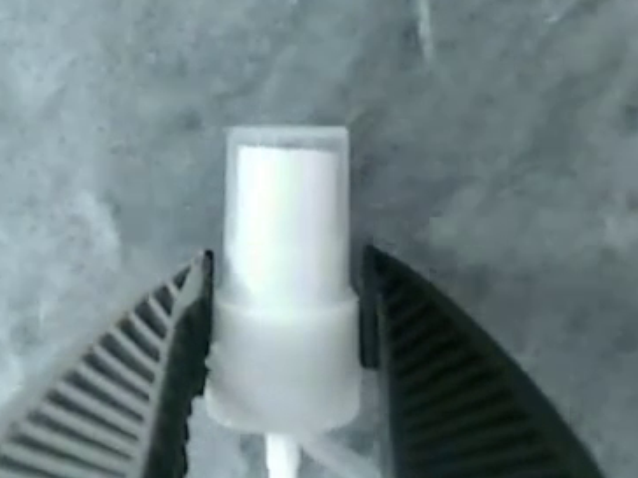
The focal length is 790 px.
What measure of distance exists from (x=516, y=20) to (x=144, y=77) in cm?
6.6

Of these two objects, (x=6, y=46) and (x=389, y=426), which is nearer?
(x=389, y=426)

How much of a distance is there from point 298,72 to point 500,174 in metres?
0.040

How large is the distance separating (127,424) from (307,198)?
1.72 inches

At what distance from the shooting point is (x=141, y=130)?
0.143 meters

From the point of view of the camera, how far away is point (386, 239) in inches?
5.63

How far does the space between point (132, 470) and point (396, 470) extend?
0.096ft

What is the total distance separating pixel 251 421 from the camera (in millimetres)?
127

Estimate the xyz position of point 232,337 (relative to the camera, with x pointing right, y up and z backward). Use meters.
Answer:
(-0.014, -0.015, -0.125)

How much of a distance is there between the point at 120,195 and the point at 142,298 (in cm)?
3.2

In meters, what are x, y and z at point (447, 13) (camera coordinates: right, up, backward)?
(0.022, 0.039, -0.135)

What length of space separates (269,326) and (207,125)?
4.1 cm

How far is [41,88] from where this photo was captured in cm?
14.2

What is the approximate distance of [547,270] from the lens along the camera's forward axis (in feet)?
0.465

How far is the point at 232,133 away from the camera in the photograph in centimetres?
14.1

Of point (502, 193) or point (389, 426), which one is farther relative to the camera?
point (502, 193)

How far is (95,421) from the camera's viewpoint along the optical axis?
97 millimetres

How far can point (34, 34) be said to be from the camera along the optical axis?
5.54 inches

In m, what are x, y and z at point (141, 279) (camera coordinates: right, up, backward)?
(-0.033, -0.007, -0.148)

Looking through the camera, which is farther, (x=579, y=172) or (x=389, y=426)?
(x=579, y=172)

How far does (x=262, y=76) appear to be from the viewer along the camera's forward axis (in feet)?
0.457
